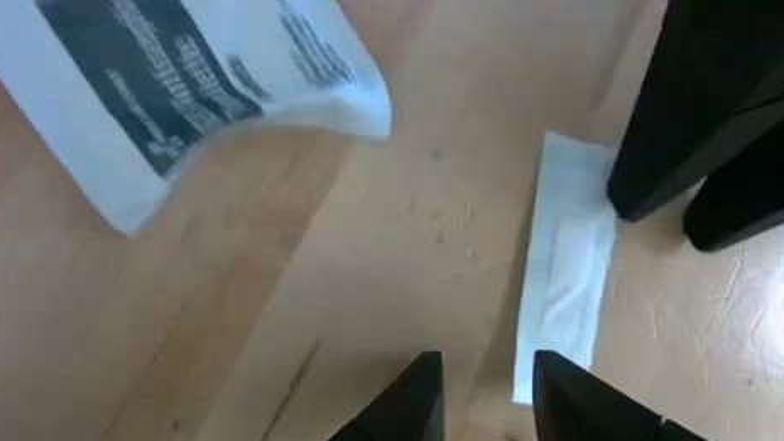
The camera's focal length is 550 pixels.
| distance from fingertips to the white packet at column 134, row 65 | 8.6 centimetres |
